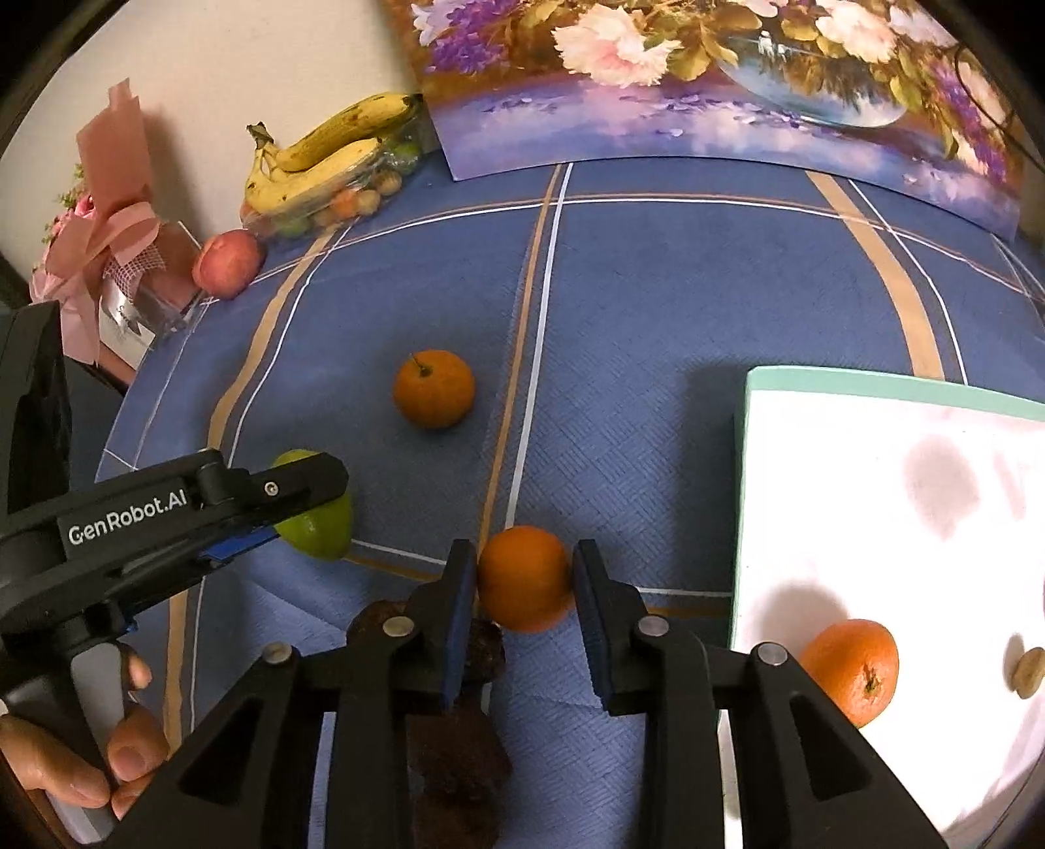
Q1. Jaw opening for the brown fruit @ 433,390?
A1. roughly 35 millimetres

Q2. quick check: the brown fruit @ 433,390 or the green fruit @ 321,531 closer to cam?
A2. That would be the green fruit.

